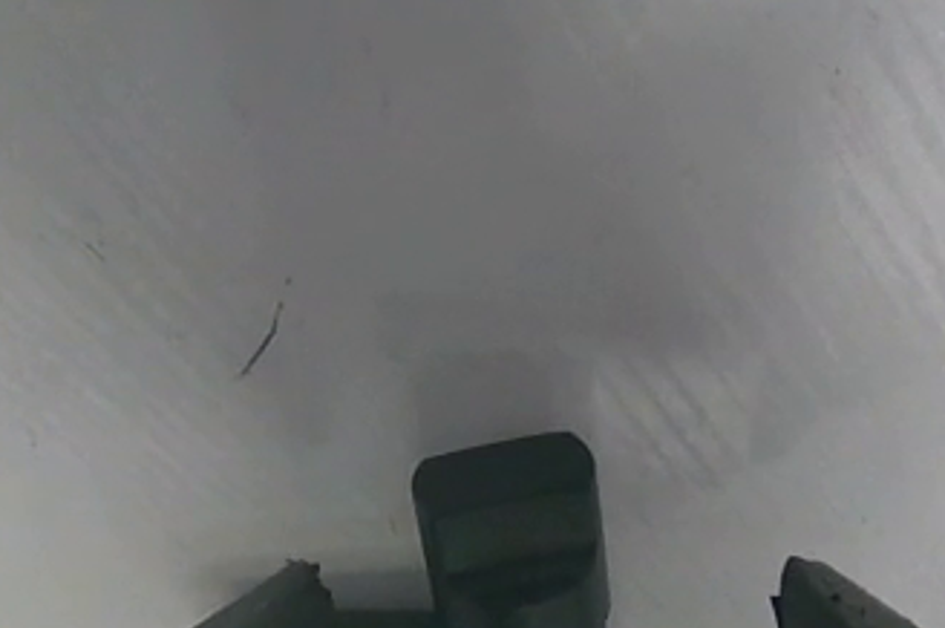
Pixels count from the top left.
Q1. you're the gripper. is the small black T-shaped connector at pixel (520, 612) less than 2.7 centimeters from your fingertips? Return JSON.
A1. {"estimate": true}

